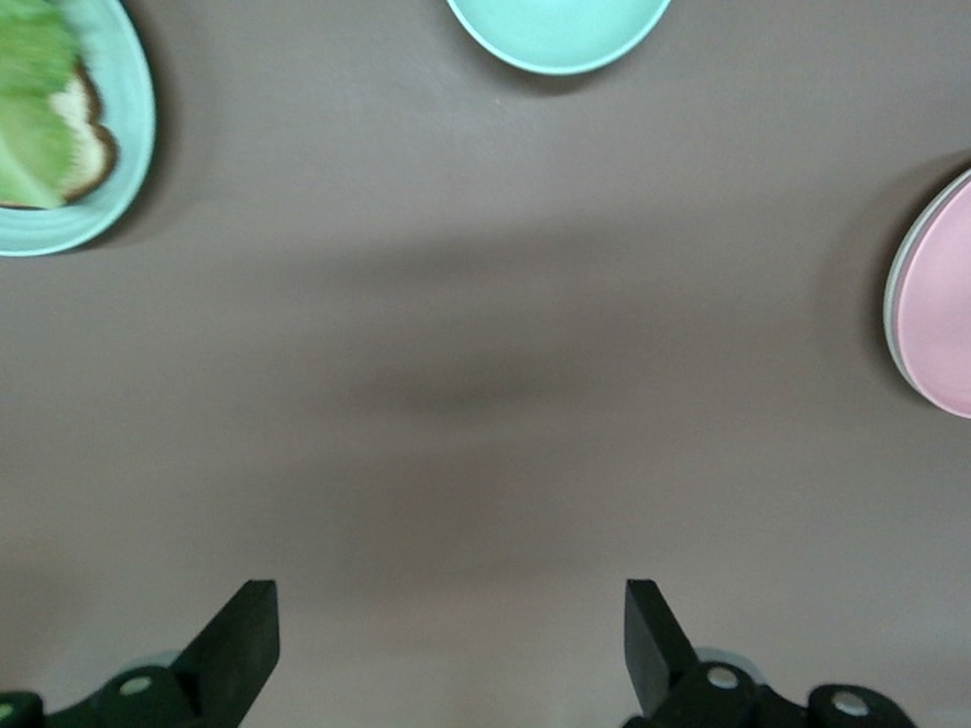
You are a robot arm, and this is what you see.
Q: Find how much the pink plate @ (929, 288) is above or below the end effector axis, per the wrist camera.
[A] down 10 centimeters [B] up 10 centimeters
A: B
Q: How much left-right adjustment before the fingers are lined up with the blue plate @ (113, 53)?
[A] left 22 centimeters [B] right 22 centimeters
A: A
Q: Which one, up or down in the camera frame, makes the tool point straight at the blue plate @ (113, 53)?
[A] up [B] down
A: A
